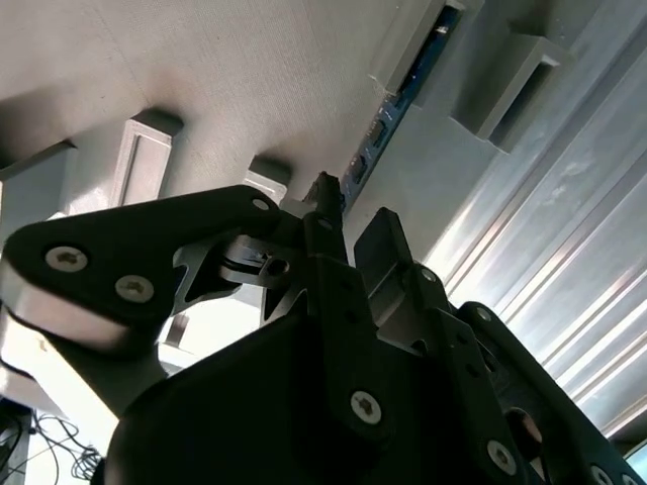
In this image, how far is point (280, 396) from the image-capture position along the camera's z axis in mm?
69

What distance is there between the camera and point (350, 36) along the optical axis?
142 millimetres

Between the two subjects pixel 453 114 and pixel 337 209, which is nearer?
pixel 337 209

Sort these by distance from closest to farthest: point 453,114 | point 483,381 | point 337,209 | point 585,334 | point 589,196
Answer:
point 483,381 → point 337,209 → point 453,114 → point 589,196 → point 585,334

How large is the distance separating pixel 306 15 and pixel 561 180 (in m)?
0.127

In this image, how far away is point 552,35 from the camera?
0.142 meters

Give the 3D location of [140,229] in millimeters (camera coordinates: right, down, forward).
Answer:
(-39, -2, 86)

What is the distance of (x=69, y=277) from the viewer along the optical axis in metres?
0.068

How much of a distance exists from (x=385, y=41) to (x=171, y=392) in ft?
0.435

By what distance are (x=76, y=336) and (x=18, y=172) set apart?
103mm

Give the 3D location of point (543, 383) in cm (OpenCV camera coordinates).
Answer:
(5.6, 3.7, 10.1)

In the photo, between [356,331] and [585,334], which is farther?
[585,334]

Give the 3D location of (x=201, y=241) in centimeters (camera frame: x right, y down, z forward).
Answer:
(-2.8, 0.1, 9.4)

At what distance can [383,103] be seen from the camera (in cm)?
15.1

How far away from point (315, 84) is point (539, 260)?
0.446 ft

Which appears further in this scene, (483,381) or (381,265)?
(381,265)

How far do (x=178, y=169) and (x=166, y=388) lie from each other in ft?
0.407

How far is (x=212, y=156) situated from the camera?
0.165 metres

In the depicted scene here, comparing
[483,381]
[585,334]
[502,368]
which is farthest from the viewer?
[585,334]

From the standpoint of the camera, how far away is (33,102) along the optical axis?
0.155 m

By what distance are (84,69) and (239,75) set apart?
58mm

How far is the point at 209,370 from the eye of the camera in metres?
0.067

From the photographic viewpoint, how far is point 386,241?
0.468 feet
